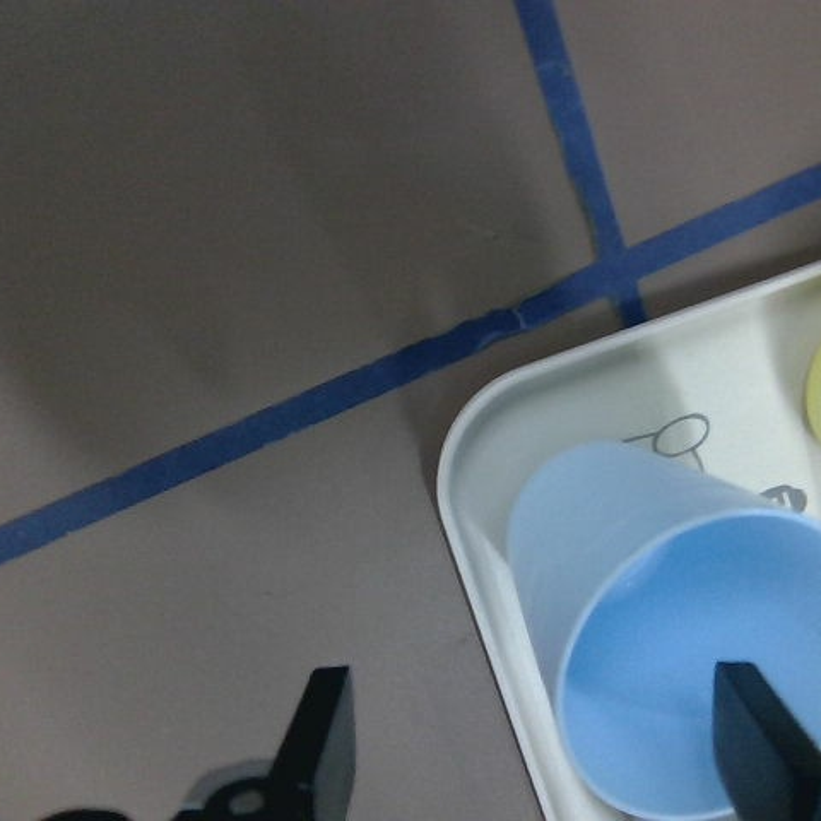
What about the cup at column 657, row 572, within 19 centimetres of the jaw tips? Write 1 for yes and 0 for no.
=> 1
